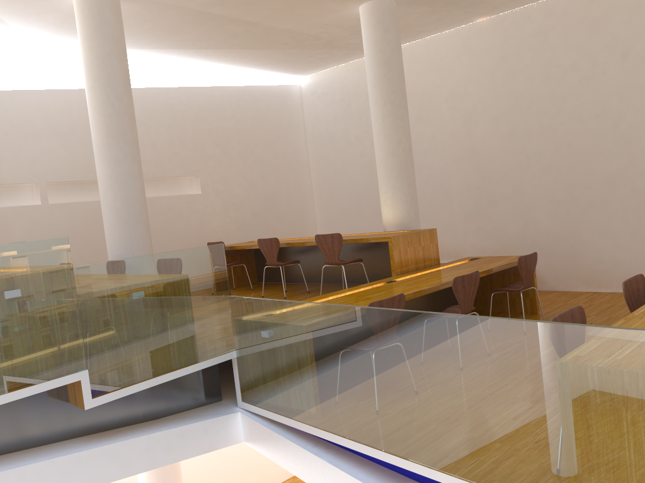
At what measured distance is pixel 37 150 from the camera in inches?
259

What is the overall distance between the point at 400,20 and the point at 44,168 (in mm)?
4665

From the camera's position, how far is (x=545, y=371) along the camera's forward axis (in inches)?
85.6

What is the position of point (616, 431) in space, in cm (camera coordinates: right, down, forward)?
(105, 68, 199)

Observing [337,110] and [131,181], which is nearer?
[131,181]

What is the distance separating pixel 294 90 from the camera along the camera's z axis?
948 cm

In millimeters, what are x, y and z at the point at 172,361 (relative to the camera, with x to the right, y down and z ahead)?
(-970, 778, 3621)

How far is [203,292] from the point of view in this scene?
3.83 metres

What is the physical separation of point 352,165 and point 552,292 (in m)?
3.67

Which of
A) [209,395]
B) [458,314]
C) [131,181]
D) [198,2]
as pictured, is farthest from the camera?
[198,2]

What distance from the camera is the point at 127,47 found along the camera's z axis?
694cm

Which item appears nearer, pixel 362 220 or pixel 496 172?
pixel 496 172

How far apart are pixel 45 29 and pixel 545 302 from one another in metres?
6.29

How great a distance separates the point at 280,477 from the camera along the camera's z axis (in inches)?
351

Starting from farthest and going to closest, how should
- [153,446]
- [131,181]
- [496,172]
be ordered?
[496,172]
[131,181]
[153,446]

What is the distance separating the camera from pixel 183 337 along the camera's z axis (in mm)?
3690

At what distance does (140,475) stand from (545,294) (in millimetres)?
4935

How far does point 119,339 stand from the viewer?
11.0 feet

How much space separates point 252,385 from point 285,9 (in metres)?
4.28

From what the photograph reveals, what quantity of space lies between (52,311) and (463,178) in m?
5.76

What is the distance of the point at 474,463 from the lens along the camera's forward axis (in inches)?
98.1

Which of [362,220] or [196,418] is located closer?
[196,418]

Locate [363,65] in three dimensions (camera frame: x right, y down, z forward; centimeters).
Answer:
(63, -269, 855)
